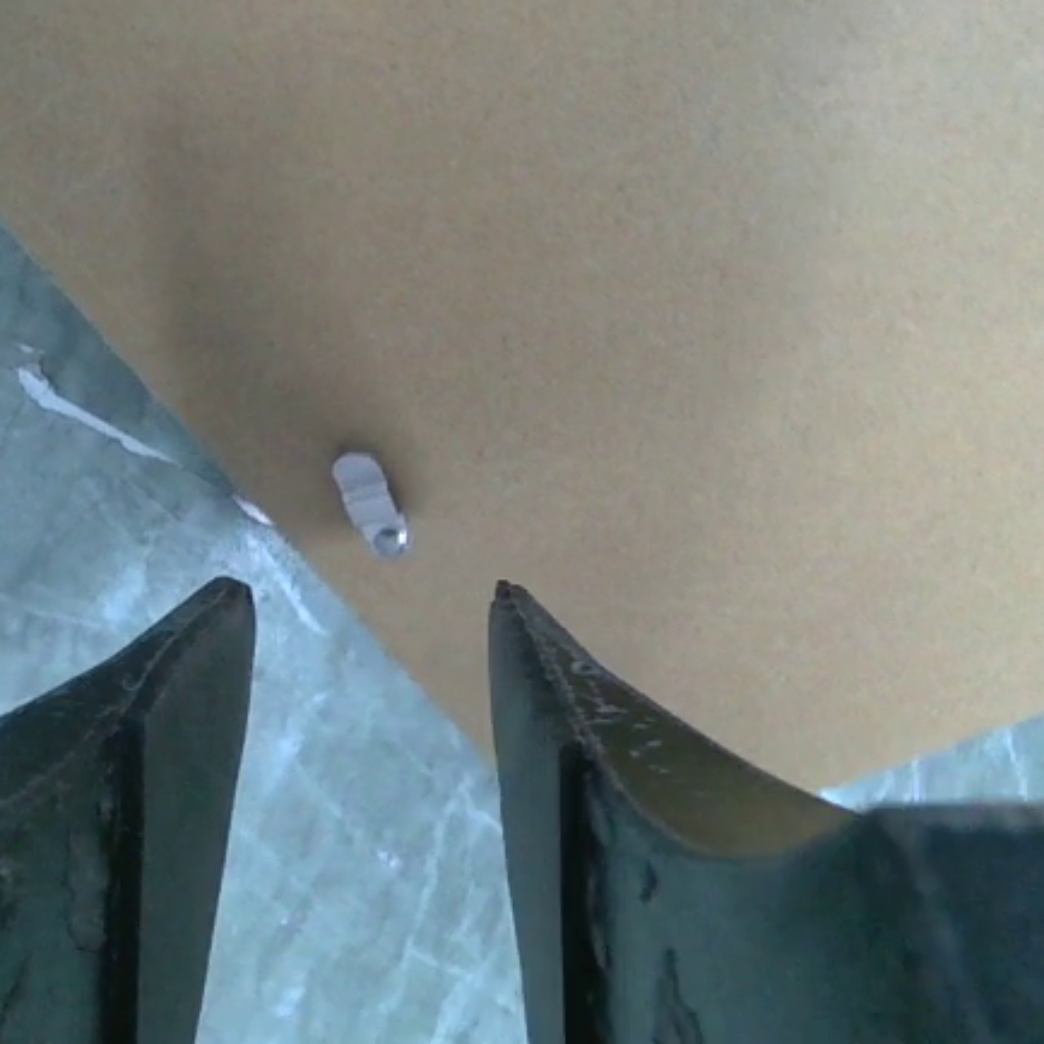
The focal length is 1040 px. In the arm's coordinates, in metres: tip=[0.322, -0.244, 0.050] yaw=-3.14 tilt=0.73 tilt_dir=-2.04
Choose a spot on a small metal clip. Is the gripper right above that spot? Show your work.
Small metal clip: at (357, 472)
Spot straight below the gripper: (305, 541)
Offset right in the image ≈ 0.006 m
Offset up in the image ≈ 0.014 m
Image right, in the arm's axes = (cos(yaw), sin(yaw)) = (cos(-3.14), sin(-3.14)) = (-1.000, -0.002)
Image up, in the arm's axes = (-sin(yaw), cos(yaw)) = (0.002, -1.000)
Move = offset right * image right + offset up * image up = 0.006 * (-1.000, -0.002) + 0.014 * (0.002, -1.000) = (-0.006, -0.014) m
Goal = tip + move = (0.322, -0.244) + (-0.006, -0.014) = (0.316, -0.258) m
Distance to move = sqrt((-0.006)^2 + (-0.014)^2) = 0.015 m
Lined up (within 0.02 m)? 0.015 < 0.02, so yes
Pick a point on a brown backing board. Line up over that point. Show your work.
Brown backing board: at (826, 244)
Spot straight below the gripper: (305, 541)
Offset right in the image ≈ 0.065 m
Offset up in the image ≈ 0.051 m
Image right, in the arm's axes = (cos(yaw), sin(yaw)) = (cos(-3.14), sin(-3.14)) = (-1.000, -0.002)
Image up, in the arm's axes = (-sin(yaw), cos(yaw)) = (0.002, -1.000)
Move = offset right * image right + offset up * image up = 0.065 * (-1.000, -0.002) + 0.051 * (0.002, -1.000) = (-0.065, -0.051) m
Goal = tip + move = (0.322, -0.244) + (-0.065, -0.051) = (0.257, -0.295) m
Distance to move = sqrt((-0.065)^2 + (-0.051)^2) = 0.083 m
Lined up to begin with (within 0.02 m)? 0.083 >= 0.02, so no
